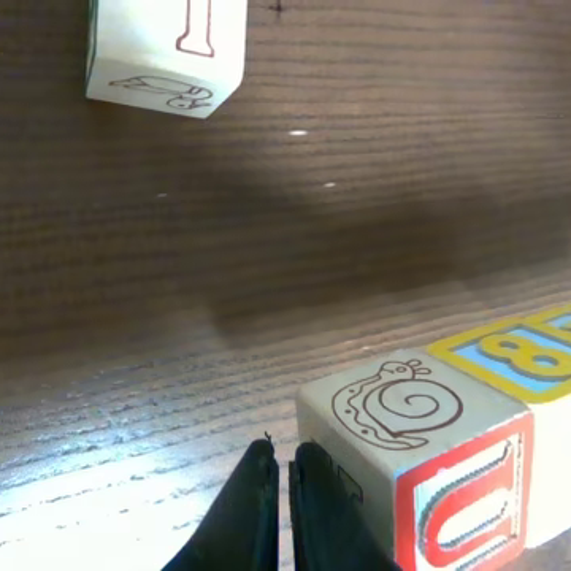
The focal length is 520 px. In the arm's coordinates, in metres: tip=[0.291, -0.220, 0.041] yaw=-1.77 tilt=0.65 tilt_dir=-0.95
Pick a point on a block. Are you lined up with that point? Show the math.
Block: pixel (164, 65)
Going straight down, the gripper lands at: (198, 412)
Gap right in the image ≈ -0.017 m
Gap up in the image ≈ 0.079 m
Image right, in the arm's axes = (cos(yaw), sin(yaw)) = (cos(-1.77), sin(-1.77)) = (-0.198, -0.980)
Image up, in the arm's axes = (-sin(yaw), cos(yaw)) = (0.980, -0.198)
Move = gap right × image right + gap up × image up = -0.017 × (-0.198, -0.980) + 0.079 × (0.980, -0.198) = (0.081, 0.001) m
Goal = tip + move = (0.291, -0.220) + (0.081, 0.001) = (0.372, -0.219) m
Distance to move = √(0.081² + 0.001²) = 0.081 m
Lined up (within 0.02 m)? 0.081 ≥ 0.02, so no
